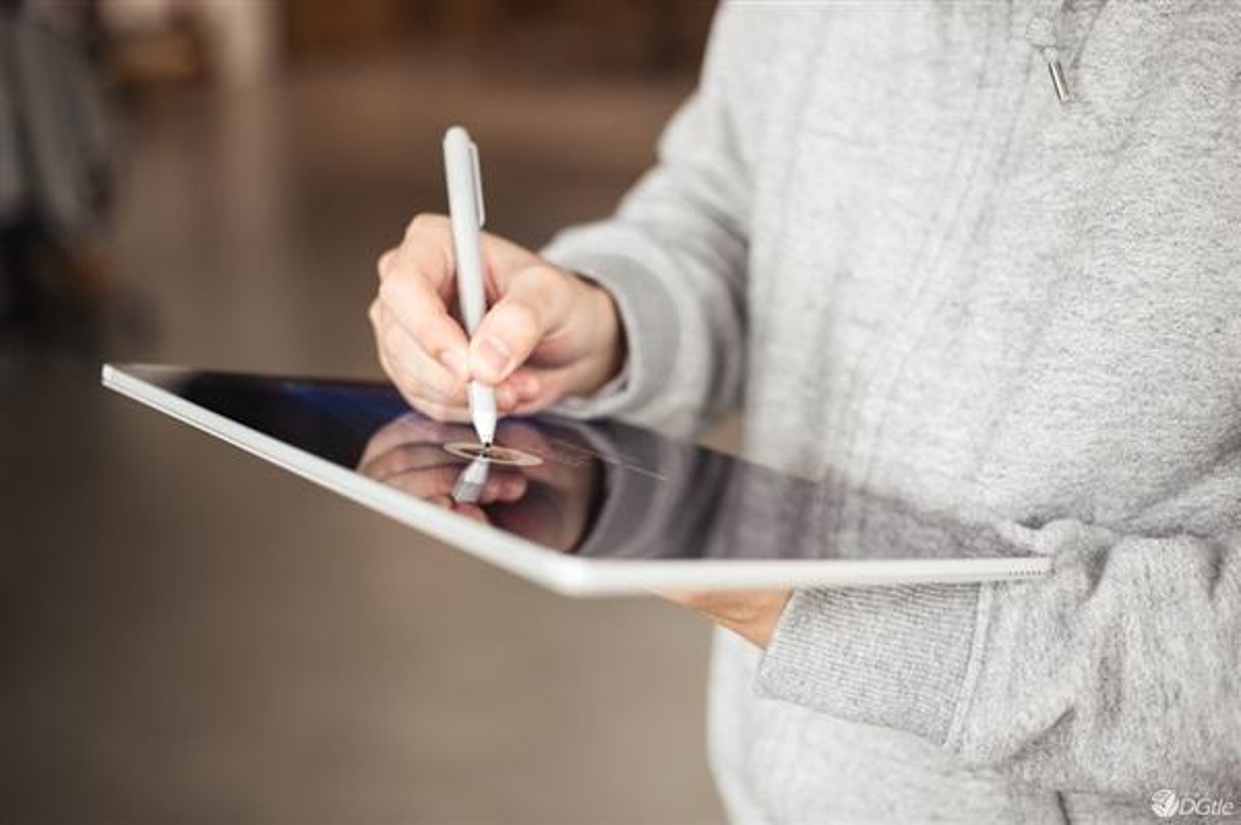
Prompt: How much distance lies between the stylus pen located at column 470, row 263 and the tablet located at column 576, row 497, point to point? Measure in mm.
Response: 143 millimetres

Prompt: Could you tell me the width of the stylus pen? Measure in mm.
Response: 8 millimetres

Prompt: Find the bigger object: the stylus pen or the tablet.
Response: the tablet

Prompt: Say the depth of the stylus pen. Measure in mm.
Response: 917 millimetres

